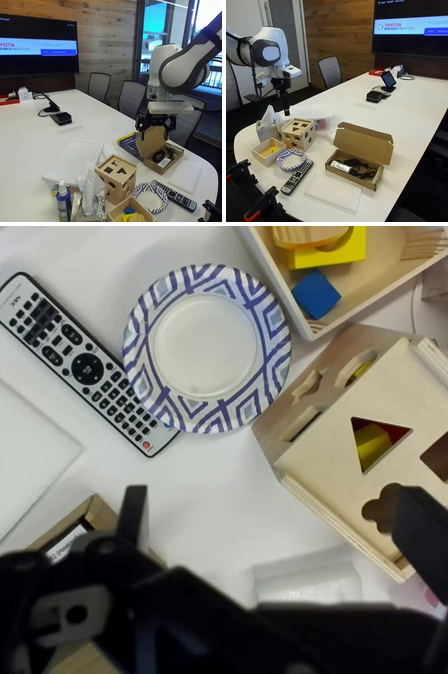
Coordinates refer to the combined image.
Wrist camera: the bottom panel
Q1. Estimate the distance between the camera and the white paper bowl at [207, 344]. (in meters)
A1. 0.428 m

Q2. Estimate the distance between the camera and the yellow block at [351, 254]. (in meters)
A2. 0.397 m

Q3. Estimate the distance between the camera and the spot at [430, 643]. (in meters)
A3. 0.080 m

Q4. Estimate the distance between the camera and the blue block at [315, 292]. (in meters)
A4. 0.409 m

Q5. Estimate the distance between the camera and the wooden tray at [424, 254]. (in meters)
A5. 0.390 m

Q6. Estimate the distance between the camera and the wooden cube box at [324, 465]. (in meters)
A6. 0.341 m

